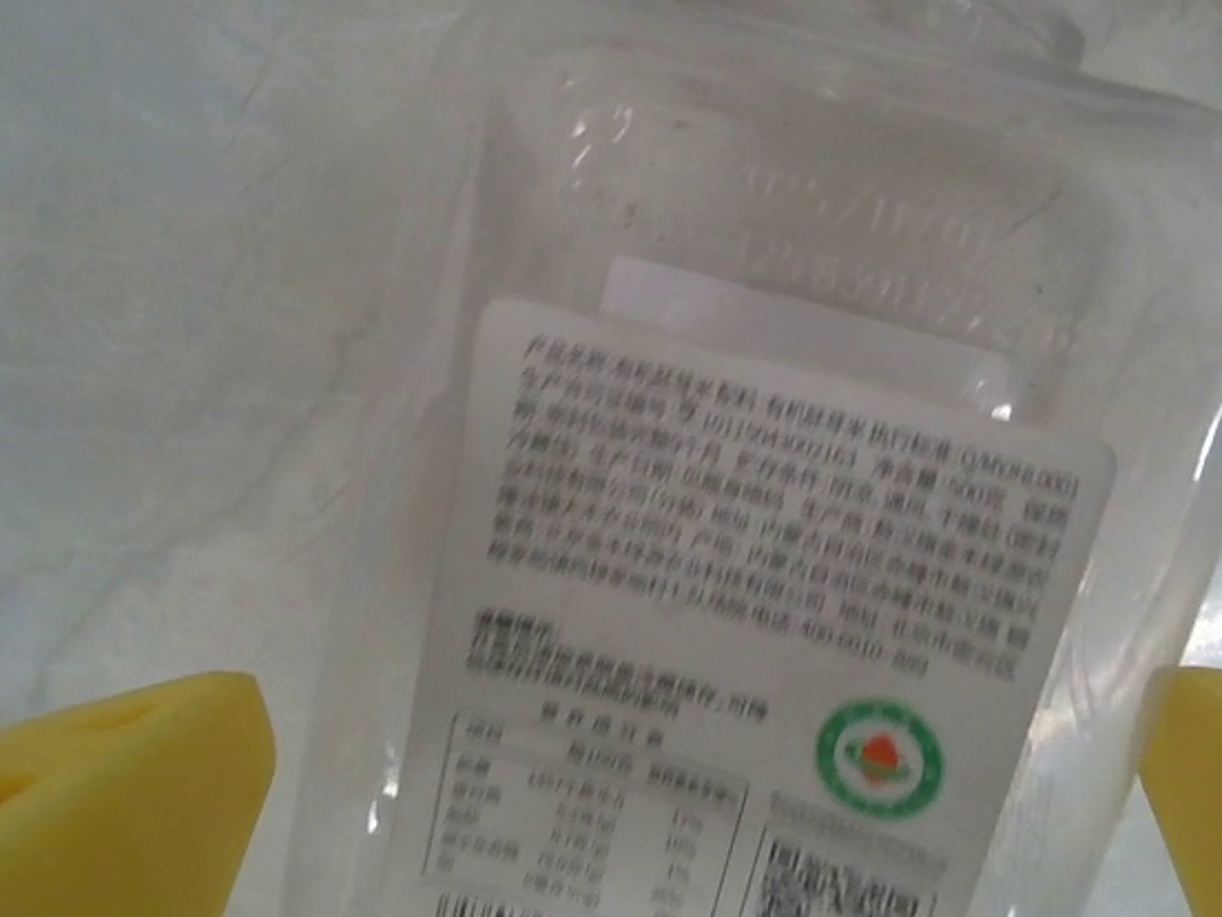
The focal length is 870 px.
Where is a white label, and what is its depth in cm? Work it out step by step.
Position in the image: (756, 596)
Opposite edges: (433, 605), (1033, 709)
Span in the image = √((1033 − 433)² + (709 − 605)²) = 609 px
True span ≈ 5.9 cm
Depth = focal length × true span ÷ span in the image = 870 × 5.9 ÷ 609 = 8.4 cm
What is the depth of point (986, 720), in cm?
8.3
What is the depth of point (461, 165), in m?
0.133
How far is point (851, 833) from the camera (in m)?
0.086
